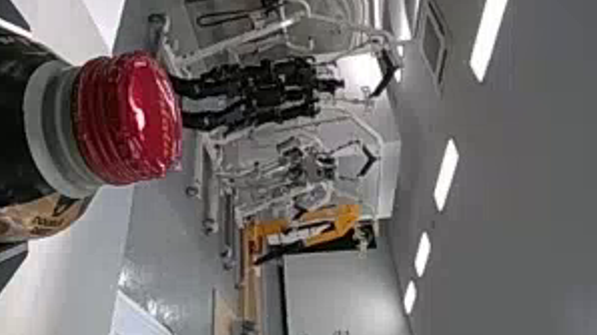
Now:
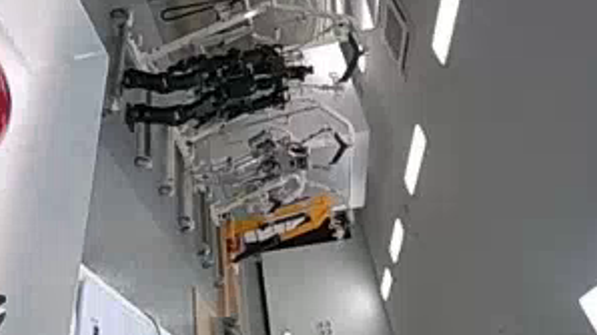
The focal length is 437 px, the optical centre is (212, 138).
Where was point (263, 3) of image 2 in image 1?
[298, 12]
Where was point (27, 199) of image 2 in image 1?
[70, 251]
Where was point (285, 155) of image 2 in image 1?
[312, 164]
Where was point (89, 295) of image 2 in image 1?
[115, 313]
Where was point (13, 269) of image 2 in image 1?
[57, 314]
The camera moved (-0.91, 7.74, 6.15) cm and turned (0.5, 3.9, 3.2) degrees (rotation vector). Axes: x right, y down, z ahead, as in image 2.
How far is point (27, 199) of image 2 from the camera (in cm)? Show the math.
Match in image 1: (70, 251)
Lens distortion: small
Without the rotation = (70, 251) rotated by (-0.5, -3.9, -3.2) degrees = (43, 267)
Parallax in y = 267 - 199 = 68 px
Pixels from centre = 267 - 138 = 129 px
Depth = (focal length * move down - pixels from centre * move ahead) / parallax = (437 * 7.74 - 129 * 6.15) / 68 = (3382.38 - 793.35) / 68 = 2589.03 / 68 = 38.1 cm
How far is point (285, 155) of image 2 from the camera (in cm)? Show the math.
Match in image 1: (312, 164)
Lens distortion: small
Without the rotation = (312, 164) rotated by (-0.5, -3.9, -3.2) degrees = (283, 163)
Parallax in y = 163 - 155 = 8 px, too small to triangulate
Depth by eye ~ 405.4 cm
